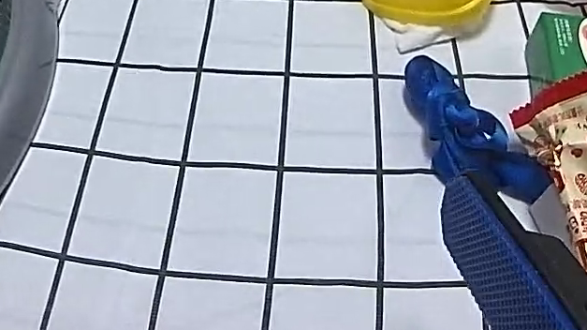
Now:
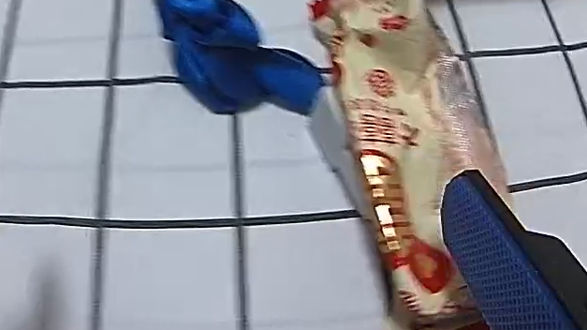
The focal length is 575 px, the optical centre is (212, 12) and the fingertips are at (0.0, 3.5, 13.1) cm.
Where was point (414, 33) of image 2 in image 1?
out of view
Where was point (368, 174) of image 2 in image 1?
out of view
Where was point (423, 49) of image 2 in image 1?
out of view
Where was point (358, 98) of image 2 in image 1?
[576, 199]
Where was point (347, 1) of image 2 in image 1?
[551, 116]
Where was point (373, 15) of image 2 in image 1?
[579, 132]
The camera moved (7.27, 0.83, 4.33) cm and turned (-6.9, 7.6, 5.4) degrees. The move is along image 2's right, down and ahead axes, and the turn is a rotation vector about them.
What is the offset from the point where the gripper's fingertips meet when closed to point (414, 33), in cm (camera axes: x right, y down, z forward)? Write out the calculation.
Same point in image 1: out of view, so can't triangulate
Depth by eye ≈ 14.4 cm
Right of the camera ≈ 5.3 cm
Down from the camera ≈ 0.6 cm
From the fingertips = (right, down, depth) - fingertips = (5.3, 0.6, 14.4) - (0.0, 3.5, 13.1) = (5.3, -2.9, 1.3) cm
Would closing now pinch that exact spot? no
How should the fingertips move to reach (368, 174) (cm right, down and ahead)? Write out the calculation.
Same point in image 1: out of view, so can't triangulate
Depth by eye ≈ 12.8 cm
Right of the camera ≈ 3.7 cm
Down from the camera ≈ 3.8 cm
From the fingertips = (right, down, depth) - fingertips = (3.7, 3.8, 12.8) - (0.0, 3.5, 13.1) = (3.7, 0.3, -0.3) cm
Would closing now pinch that exact spot? maybe
